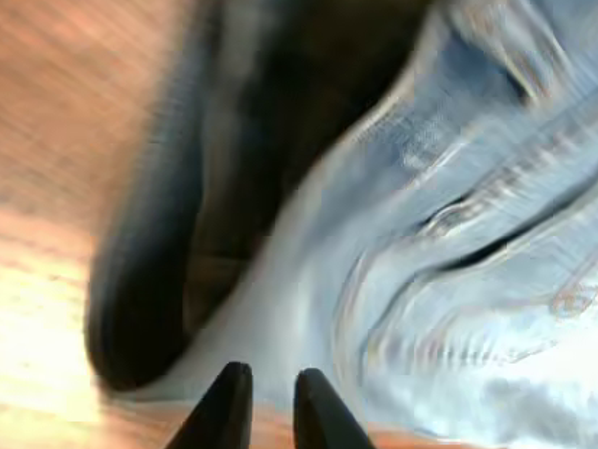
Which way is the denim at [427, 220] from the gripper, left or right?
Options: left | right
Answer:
right
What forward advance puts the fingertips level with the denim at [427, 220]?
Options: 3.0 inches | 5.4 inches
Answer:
5.4 inches
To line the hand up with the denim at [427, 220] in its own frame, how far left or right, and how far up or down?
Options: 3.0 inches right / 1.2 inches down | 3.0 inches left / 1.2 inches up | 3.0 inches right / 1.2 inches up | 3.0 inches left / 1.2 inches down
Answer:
3.0 inches right / 1.2 inches down
